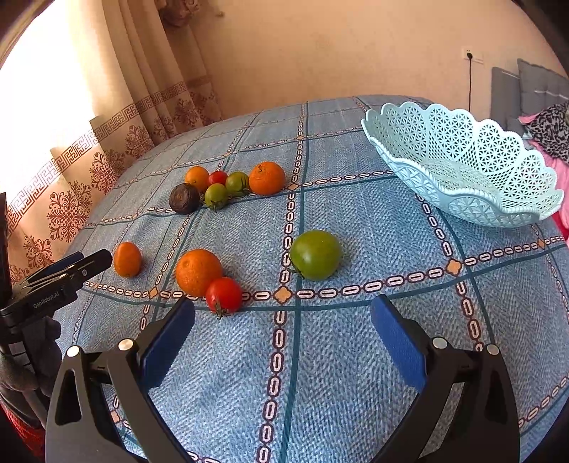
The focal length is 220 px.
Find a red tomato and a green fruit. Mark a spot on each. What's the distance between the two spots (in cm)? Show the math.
Red tomato: pixel (224, 291), depth: about 14.2 cm
Green fruit: pixel (317, 251), depth: about 13.9 cm
Difference in the image plane: about 6.8 cm
Depth difference = 14.2 - 13.9 = 0.3 cm
Straight-line distance = sqrt(difference in the image plane^2 + depth difference^2) = sqrt(6.8^2 + 0.3^2) = 6.8 cm
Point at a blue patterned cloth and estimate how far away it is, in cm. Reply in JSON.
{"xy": [295, 378], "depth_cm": 11.1}
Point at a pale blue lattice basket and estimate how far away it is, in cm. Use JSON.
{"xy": [451, 167], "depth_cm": 18.3}
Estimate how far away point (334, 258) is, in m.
0.140
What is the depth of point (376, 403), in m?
0.086
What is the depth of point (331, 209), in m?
0.199
